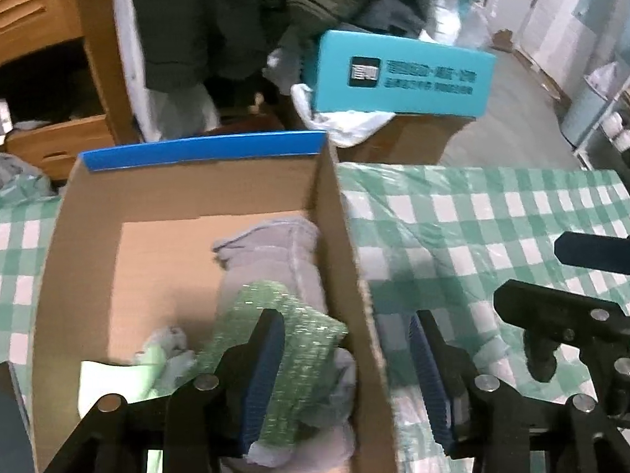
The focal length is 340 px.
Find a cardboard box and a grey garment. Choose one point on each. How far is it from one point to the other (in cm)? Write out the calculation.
Cardboard box: at (129, 267), depth ~ 29.3 cm
Grey garment: at (277, 249), depth ~ 26.7 cm
Offset across the image ~ 16.5 cm
Depth offset = 29.3 - 26.7 = 2.6 cm
Total distance = sqrt(offset across the image**2 + depth offset**2) = sqrt(16.5**2 + 2.6**2) = 16.7 cm
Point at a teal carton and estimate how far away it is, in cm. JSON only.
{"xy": [357, 72], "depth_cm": 49.7}
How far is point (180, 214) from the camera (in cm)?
32.2
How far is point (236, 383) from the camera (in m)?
0.078
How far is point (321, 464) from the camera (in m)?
0.215
